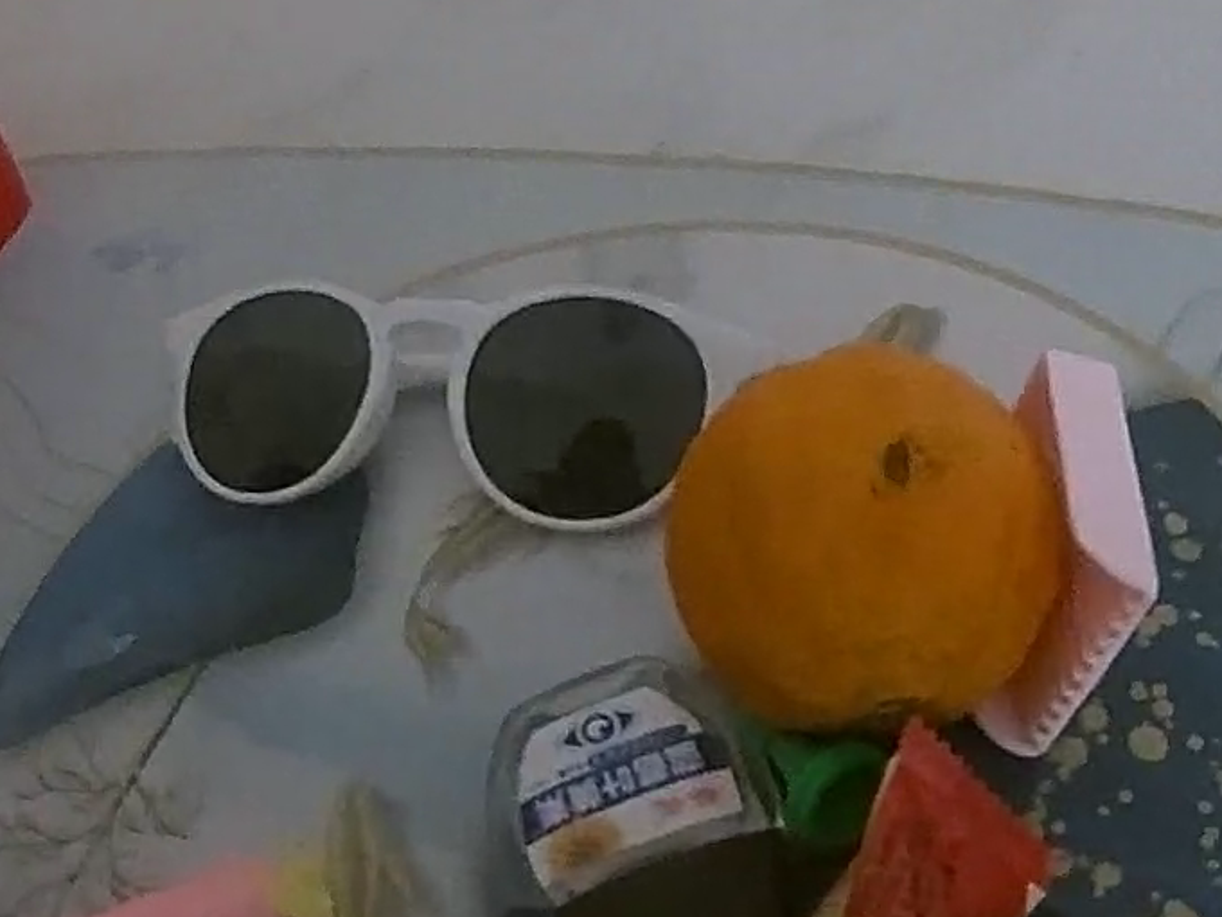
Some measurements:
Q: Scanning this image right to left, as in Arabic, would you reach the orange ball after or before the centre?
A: before
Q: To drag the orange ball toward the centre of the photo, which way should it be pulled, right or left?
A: left
